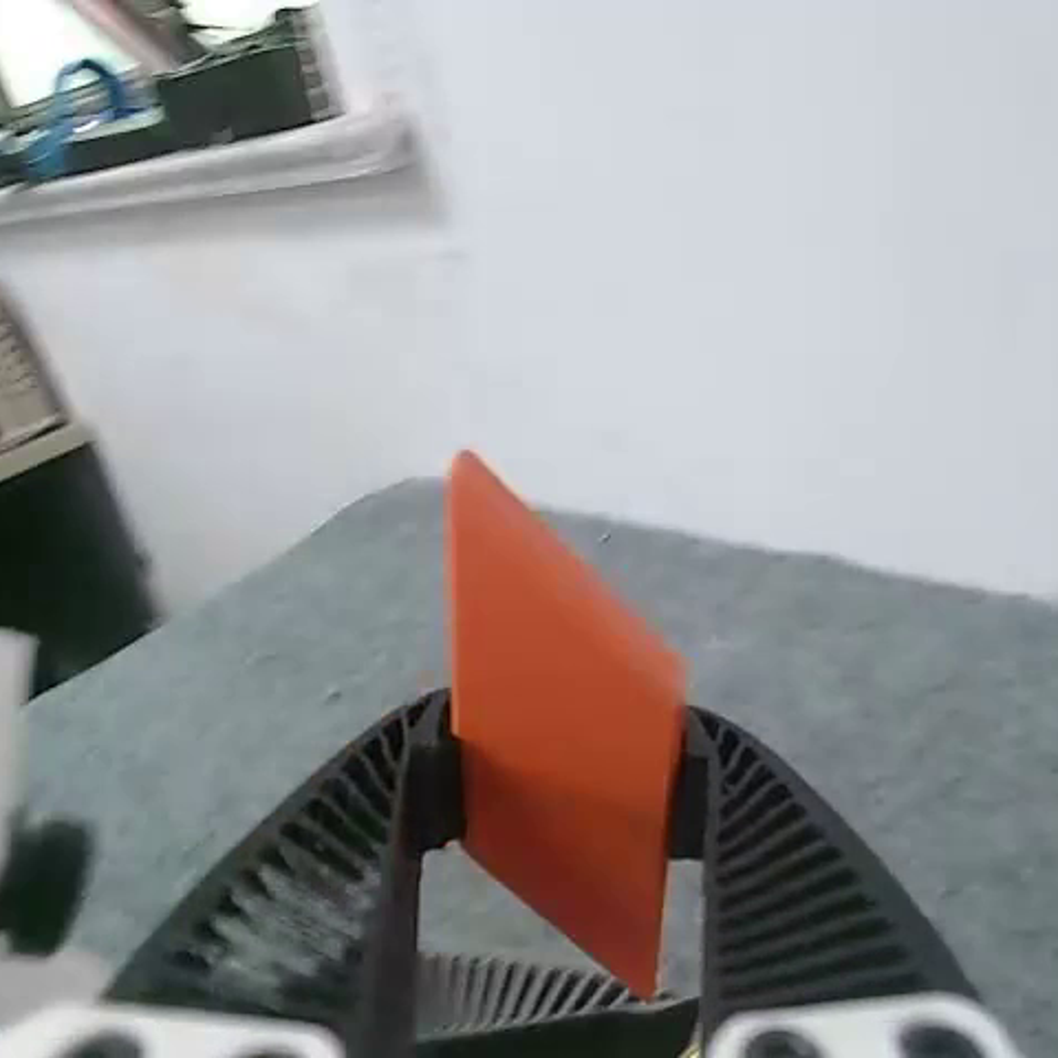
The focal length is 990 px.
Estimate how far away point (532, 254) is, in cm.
56.6
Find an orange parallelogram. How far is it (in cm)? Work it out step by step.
Pixel: (565, 688)
Edges: (455, 727), (682, 719)
Size in pixels = sqrt((682 - 455)^2 + (727 - 719)^2) = 227 px
True size: about 2.8 cm
Depth = focal length * true size / size in pixels = 990 * 2.8 / 227 = 12.2 cm
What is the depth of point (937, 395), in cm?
46.6
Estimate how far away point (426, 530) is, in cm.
65.9
